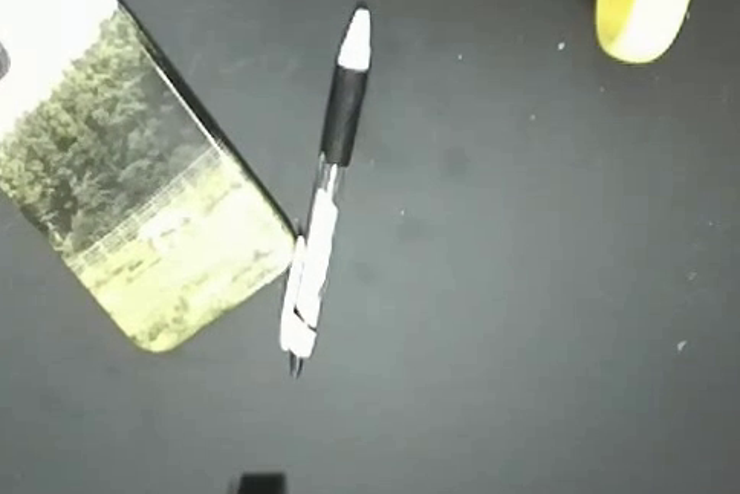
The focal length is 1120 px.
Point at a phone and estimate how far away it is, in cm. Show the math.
Position in the image: (106, 135)
Edge pixels: (12, 201), (175, 70)
Size in pixels = √((175 − 12)² + (201 − 70)²) = 209 px
Actual size ≈ 7.6 cm
Distance = focal length × actual size ÷ size in pixels = 1120 × 7.6 ÷ 209 = 40.7 cm
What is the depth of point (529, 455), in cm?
47.0
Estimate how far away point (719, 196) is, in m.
0.426
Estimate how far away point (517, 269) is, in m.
0.434
